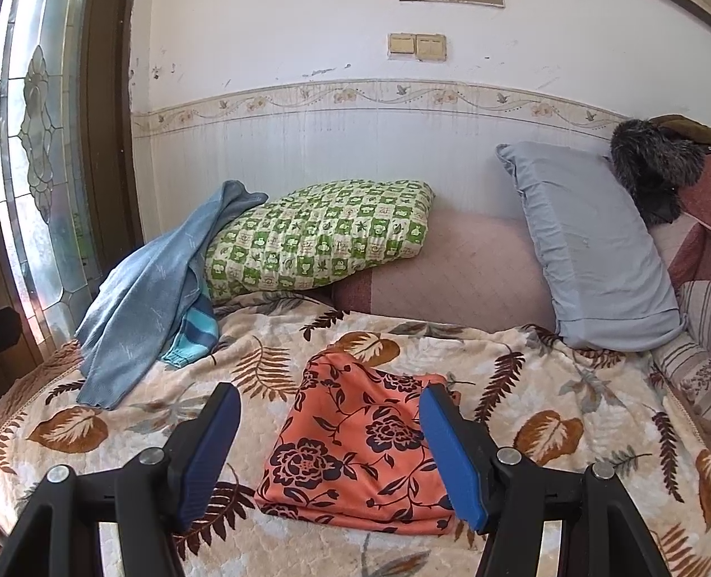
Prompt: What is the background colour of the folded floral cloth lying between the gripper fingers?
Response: The folded floral cloth has an orange background.

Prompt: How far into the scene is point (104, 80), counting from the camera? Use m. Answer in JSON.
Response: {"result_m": 0.822}

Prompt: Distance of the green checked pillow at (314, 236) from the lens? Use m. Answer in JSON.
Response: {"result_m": 0.733}

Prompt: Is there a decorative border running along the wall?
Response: Yes, there is.

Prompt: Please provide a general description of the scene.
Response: The photo shows a surface covered with a leaf-patterned blanket, with several pillows and cushions resting against a wall. A folded floral cloth lies in the middle, and a draped piece of fabric hangs to the left. Two gripper fingers are visible in the foreground.

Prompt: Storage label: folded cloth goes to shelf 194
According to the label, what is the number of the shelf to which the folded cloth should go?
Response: Shelf 194

